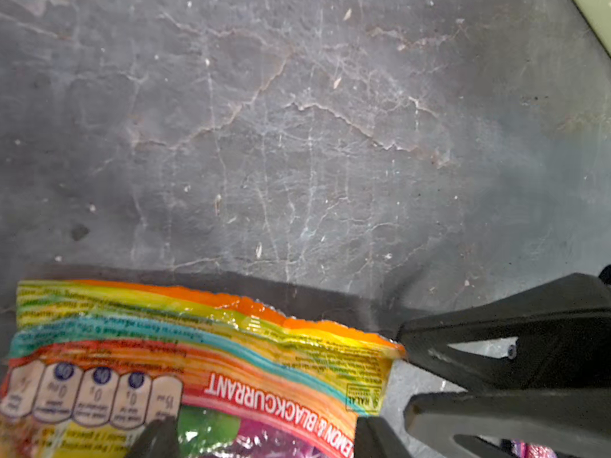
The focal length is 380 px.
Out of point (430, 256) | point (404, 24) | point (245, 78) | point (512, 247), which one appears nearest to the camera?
point (245, 78)

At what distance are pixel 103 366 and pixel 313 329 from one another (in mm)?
66

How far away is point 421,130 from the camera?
7.26 inches

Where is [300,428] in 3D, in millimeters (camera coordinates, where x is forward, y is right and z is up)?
(117, -2, -57)

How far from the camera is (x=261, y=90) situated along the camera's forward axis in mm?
126

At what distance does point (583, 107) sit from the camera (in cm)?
31.0

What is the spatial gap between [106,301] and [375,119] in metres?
0.122

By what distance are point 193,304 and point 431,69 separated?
5.87 inches

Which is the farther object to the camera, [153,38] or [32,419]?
[153,38]

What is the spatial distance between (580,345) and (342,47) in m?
0.143

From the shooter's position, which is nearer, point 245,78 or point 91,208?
point 91,208

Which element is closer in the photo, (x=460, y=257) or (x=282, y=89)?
(x=282, y=89)

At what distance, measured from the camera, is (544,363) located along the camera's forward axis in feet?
0.560

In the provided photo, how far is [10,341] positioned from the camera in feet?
0.281

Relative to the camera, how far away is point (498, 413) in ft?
0.452

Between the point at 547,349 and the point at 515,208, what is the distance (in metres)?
0.109

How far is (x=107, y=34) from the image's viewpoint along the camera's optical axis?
0.094m

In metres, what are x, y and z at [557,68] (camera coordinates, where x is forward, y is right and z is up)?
(0.274, 0.163, 0.099)

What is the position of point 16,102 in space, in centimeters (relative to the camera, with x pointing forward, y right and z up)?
(8.2, -6.8, 2.8)

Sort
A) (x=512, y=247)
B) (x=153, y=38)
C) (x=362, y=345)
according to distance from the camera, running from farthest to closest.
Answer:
(x=512, y=247), (x=362, y=345), (x=153, y=38)

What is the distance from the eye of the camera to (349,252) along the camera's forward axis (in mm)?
162

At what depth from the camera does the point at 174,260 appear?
0.112 meters

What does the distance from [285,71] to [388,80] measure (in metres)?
0.055
